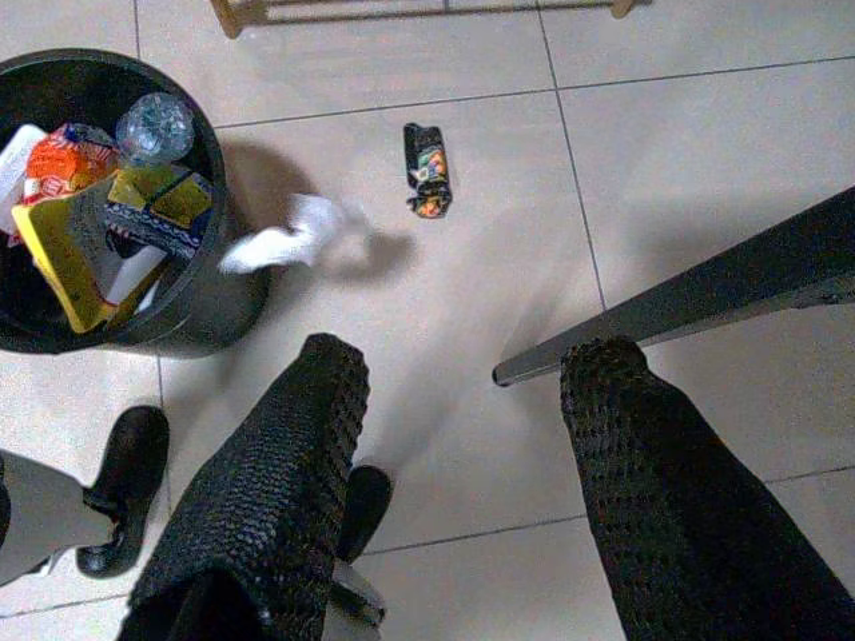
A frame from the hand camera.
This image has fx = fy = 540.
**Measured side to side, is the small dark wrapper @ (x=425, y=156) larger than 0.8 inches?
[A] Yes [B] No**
[A]

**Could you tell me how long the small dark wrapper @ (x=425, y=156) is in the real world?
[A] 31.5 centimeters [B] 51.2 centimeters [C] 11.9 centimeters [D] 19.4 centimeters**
[C]

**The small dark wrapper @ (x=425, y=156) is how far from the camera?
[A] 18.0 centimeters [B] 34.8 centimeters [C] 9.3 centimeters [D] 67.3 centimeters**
[D]

